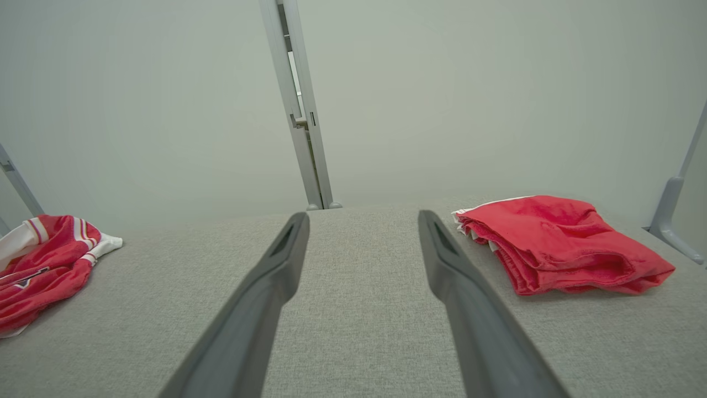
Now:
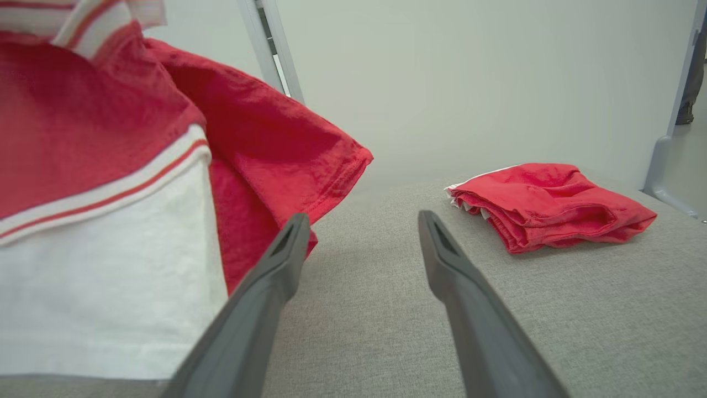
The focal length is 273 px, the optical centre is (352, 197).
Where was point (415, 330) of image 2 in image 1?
[409, 371]
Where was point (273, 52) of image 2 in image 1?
[288, 49]
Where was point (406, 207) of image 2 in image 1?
[410, 227]
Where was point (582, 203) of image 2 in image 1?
[600, 250]
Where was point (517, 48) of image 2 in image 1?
[538, 72]
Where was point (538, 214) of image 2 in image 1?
[553, 257]
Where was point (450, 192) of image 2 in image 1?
[458, 218]
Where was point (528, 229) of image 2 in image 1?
[540, 272]
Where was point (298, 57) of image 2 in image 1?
[313, 58]
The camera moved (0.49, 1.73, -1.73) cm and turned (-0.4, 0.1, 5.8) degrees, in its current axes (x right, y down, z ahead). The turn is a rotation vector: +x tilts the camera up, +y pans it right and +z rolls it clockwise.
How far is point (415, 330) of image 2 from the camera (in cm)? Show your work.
Same point in image 1: (409, 371)
Lens distortion: small
Without the rotation = (409, 371) rotated by (0.4, -0.1, -5.8) degrees = (425, 362)
Disparity in y = 362 - 330 = 32 px
Pixels from centre = 362 - 197 = 165 px
Depth = (focal length × move down - pixels from centre × move ahead) / disparity = (273 × 1.73 - 165 × (-1.73)) / 32 = (472.29 - (-285.45)) / 32 = 757.74 / 32 = 23.7 cm
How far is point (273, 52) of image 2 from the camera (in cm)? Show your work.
Same point in image 1: (288, 49)
Lens distortion: small
Without the rotation = (288, 49) rotated by (0.4, -0.1, -5.8) degrees = (272, 54)
Disparity in y = 54 - 52 = 2 px, too small to triangulate
Depth ≈ 66.6 cm
